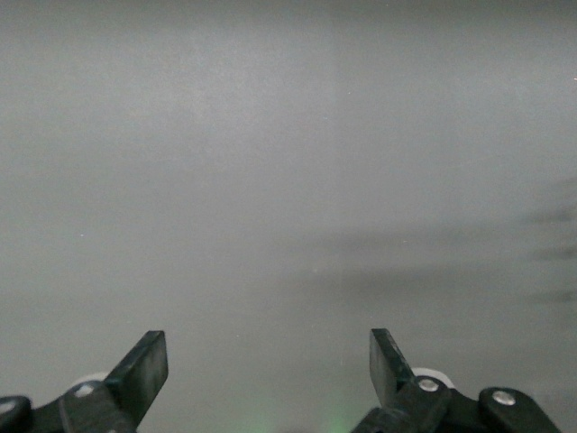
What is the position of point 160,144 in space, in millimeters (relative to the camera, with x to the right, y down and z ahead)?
(-210, -121, 558)

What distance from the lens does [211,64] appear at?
1.754 ft

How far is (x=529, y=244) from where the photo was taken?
0.587 meters

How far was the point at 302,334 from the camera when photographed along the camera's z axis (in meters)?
0.620

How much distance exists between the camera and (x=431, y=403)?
97 millimetres

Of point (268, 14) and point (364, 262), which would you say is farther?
point (364, 262)

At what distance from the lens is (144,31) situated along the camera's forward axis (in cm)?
52.6

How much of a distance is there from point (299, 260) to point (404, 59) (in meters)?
0.358

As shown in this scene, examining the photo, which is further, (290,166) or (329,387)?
(329,387)

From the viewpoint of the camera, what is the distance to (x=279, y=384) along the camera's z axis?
2.099 ft

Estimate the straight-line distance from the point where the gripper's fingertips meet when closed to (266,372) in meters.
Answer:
0.518

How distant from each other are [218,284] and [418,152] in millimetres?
399

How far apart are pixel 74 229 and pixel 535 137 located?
770 mm

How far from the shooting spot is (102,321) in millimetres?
617

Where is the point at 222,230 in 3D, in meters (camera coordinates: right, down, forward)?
(-0.115, 0.017, 0.584)

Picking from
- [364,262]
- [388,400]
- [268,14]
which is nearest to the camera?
[388,400]

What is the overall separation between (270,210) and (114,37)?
0.357 m

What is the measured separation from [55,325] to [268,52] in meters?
0.594

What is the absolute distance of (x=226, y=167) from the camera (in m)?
0.564

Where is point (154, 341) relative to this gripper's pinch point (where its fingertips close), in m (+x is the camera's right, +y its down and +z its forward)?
(-0.044, -0.014, -0.026)

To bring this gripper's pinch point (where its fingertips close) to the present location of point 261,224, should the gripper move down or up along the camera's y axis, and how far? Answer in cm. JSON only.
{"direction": "up", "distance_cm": 5.6}

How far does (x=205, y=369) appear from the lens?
0.634 m

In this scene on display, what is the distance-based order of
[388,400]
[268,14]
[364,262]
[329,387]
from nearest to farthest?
[388,400], [268,14], [364,262], [329,387]

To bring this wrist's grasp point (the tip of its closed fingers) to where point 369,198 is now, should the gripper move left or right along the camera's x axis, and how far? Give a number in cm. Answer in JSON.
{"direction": "right", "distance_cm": 13.8}

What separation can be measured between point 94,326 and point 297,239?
0.397m

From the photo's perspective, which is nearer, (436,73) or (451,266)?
(436,73)

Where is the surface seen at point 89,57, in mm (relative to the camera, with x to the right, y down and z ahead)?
(-310, -251, 533)
